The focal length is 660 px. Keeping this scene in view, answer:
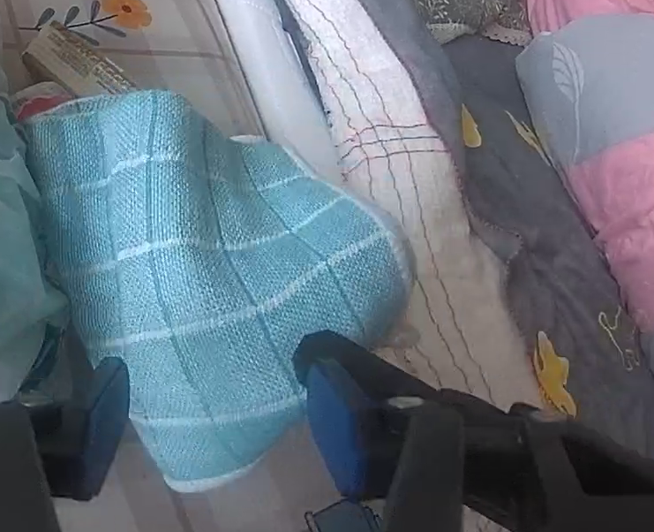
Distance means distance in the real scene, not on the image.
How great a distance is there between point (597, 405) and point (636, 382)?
0.099 metres

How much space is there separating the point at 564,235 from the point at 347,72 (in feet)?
0.862

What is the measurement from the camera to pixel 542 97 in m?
0.652

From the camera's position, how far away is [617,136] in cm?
57.1

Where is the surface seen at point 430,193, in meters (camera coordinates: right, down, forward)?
(0.064, -0.044, 0.404)

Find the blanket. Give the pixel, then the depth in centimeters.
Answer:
(356, 41), 44.2 centimeters

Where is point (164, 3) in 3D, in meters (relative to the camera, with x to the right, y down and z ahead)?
(-0.107, -0.179, 0.413)

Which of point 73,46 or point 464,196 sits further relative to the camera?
point 464,196

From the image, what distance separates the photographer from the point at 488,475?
0.096 metres

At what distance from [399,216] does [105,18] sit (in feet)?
0.713

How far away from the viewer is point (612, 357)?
53.3cm

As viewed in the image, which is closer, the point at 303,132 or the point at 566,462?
the point at 566,462

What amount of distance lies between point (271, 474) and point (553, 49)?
0.522 meters

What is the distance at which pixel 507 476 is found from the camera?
0.313 ft

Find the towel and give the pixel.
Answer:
(214, 253)

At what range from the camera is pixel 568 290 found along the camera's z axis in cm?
52.6

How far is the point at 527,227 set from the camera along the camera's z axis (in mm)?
522

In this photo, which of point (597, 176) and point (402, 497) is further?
point (597, 176)

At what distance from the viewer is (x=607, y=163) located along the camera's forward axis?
1.916ft
